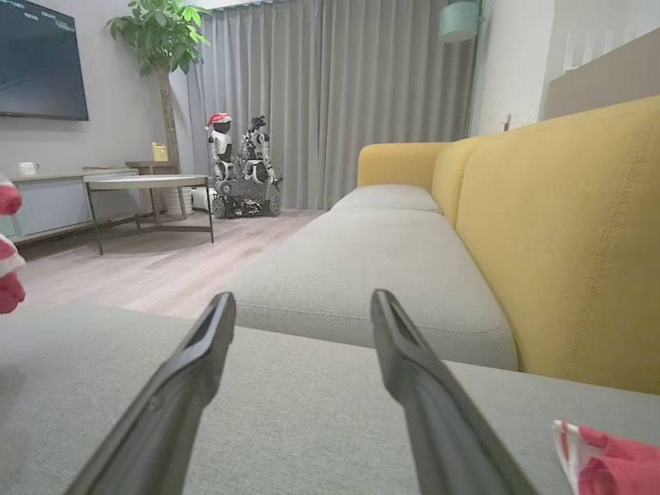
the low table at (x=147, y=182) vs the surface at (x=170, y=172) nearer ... The low table at (x=147, y=182)
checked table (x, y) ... No checked table in view
